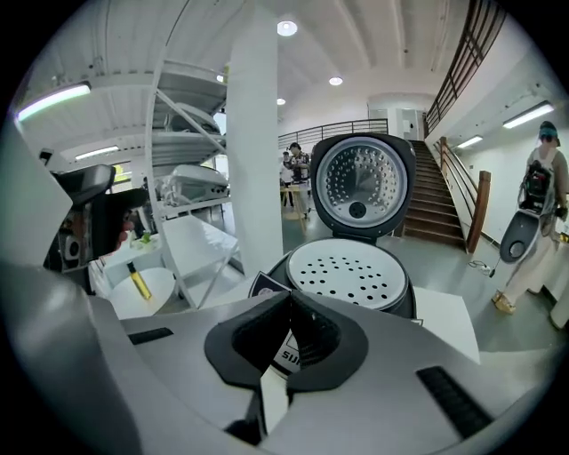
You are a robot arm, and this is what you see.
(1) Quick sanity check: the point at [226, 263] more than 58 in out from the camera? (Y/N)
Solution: N
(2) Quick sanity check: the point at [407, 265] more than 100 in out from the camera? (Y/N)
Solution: N
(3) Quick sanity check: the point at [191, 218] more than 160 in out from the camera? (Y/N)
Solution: N
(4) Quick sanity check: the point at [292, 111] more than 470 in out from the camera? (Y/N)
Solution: N
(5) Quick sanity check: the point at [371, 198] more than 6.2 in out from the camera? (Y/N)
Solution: Y
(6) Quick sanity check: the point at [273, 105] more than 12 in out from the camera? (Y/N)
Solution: Y
